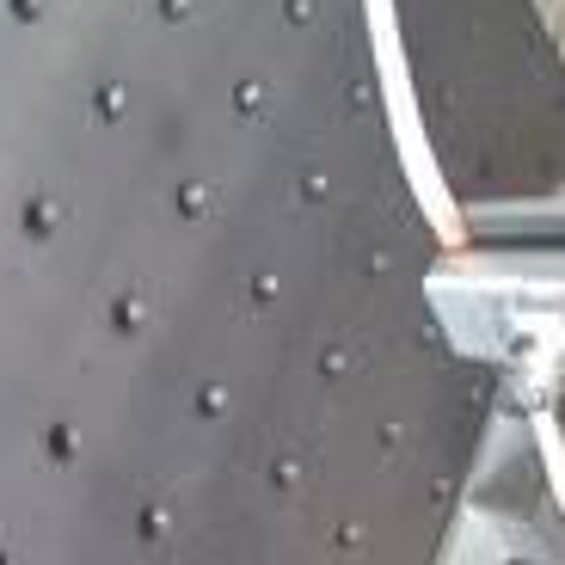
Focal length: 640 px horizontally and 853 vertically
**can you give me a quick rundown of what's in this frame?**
A grey-brown surface with rows of small round dots fills most of the view. A bright white curved strip comes down from the top and ends in an orange-red tip near a silver, angular metal-looking part on the right. The image is blurry, so fine details are hard to make out.

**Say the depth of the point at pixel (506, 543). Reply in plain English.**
Relative to the camera, the point at pixel (506, 543) sits at a depth of 19.3cm.

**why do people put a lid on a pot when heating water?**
A lid traps heat and steam, so the water boils sooner.

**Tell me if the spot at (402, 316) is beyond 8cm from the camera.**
Yes.

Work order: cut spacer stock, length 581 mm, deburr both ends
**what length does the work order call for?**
The work order calls for a length of 581 mm.

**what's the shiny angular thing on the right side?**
It looks like a silver metal part, possibly part of the gripper.

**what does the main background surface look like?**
Grey-brown with regularly spaced dots

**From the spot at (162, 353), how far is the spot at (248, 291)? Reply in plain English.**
As the crow flies, the spot at (162, 353) to the spot at (248, 291) is 2.4cm.

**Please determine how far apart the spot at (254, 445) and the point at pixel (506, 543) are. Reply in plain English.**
Taking depth into account, the spot at (254, 445) and the point at pixel (506, 543) are 9.5cm apart.

